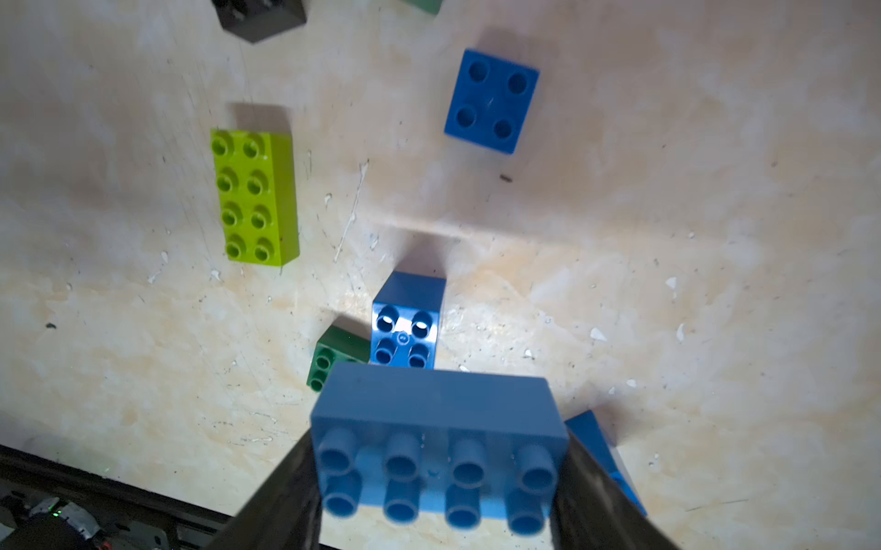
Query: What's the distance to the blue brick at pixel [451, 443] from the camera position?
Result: It's about 7.5 centimeters away.
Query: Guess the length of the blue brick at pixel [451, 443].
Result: 6.2 centimeters or so.
